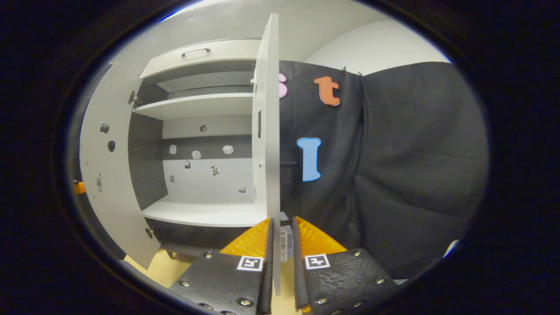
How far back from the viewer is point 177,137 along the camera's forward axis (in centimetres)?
30.8

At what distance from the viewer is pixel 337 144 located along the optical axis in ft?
1.66

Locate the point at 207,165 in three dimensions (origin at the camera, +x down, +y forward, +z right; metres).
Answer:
(0.012, 0.345, -0.201)

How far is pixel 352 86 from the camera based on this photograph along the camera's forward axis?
49.2 cm

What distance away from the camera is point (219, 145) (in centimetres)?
34.9

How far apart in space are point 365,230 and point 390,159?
36.7 cm

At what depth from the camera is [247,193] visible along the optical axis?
0.38 m

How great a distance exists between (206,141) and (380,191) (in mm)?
617

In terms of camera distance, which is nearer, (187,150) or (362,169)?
(187,150)

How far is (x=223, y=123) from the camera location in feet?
1.13

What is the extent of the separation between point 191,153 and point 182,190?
128 mm

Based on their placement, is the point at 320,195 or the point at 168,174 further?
the point at 320,195

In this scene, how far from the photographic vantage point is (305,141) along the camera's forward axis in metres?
0.49

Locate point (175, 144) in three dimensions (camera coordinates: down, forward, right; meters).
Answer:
(-0.052, 0.308, -0.295)

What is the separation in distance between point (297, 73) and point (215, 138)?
444 mm

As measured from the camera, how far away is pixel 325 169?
512 mm

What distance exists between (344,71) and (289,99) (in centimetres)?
36.9

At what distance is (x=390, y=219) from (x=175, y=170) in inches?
29.21

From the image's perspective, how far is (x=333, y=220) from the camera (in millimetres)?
564

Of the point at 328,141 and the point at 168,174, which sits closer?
the point at 168,174

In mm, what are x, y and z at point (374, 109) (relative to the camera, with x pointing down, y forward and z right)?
(-245, 450, 388)
